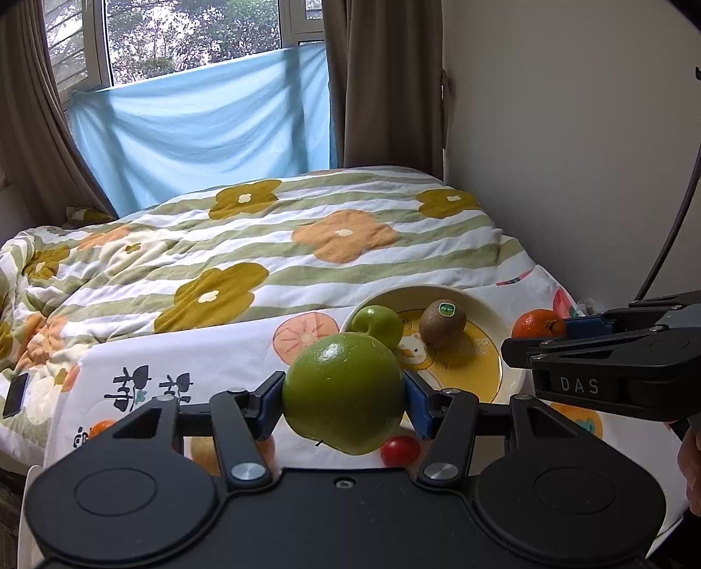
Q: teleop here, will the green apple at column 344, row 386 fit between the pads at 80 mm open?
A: Yep.
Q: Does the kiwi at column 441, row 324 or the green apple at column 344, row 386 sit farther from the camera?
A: The kiwi.
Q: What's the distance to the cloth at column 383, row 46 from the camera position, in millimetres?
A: 1040 mm.
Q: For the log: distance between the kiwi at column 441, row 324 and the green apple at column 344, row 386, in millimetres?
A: 247 mm.
